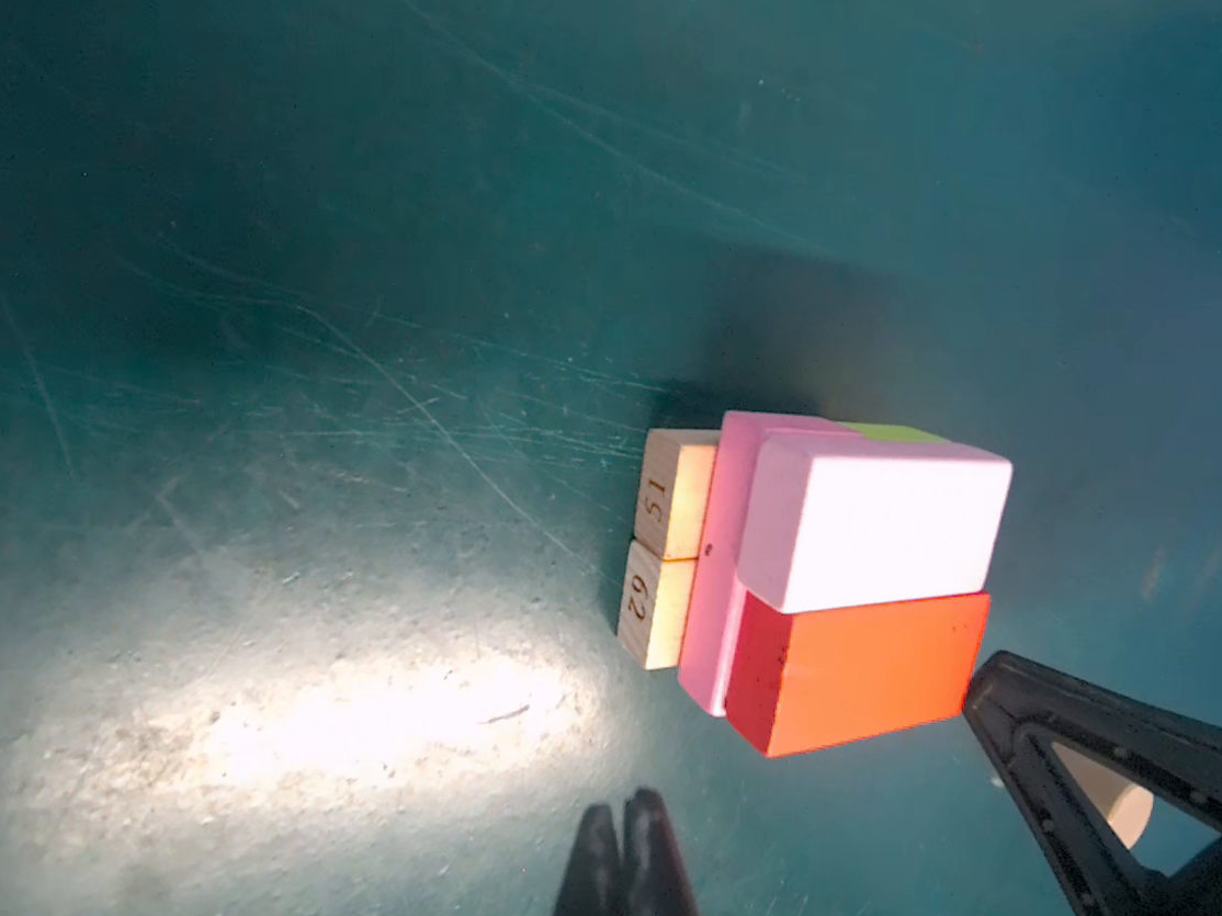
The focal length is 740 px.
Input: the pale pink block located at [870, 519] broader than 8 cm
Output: no
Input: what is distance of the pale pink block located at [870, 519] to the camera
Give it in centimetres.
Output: 14.4
